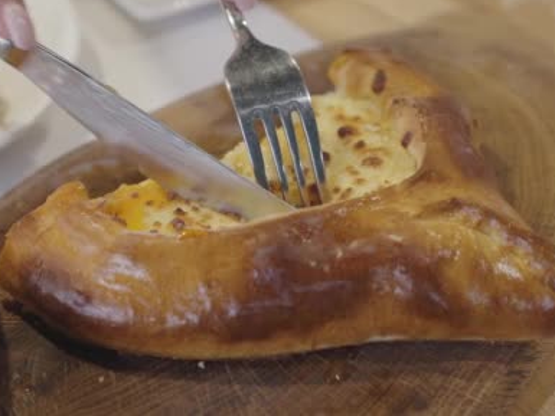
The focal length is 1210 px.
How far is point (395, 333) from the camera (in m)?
0.350
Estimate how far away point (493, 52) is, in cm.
46.2
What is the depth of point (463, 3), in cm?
54.4
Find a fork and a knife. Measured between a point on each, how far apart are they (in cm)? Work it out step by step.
Fork: pixel (273, 104), depth ≈ 40.8 cm
Knife: pixel (114, 118), depth ≈ 38.5 cm
Offset in the image plane ≈ 5.2 cm
Depth offset = 40.8 - 38.5 = 2.3 cm
Straight-line distance = sqrt(offset in the image plane^2 + depth offset^2) = sqrt(5.2^2 + 2.3^2) = 5.7 cm
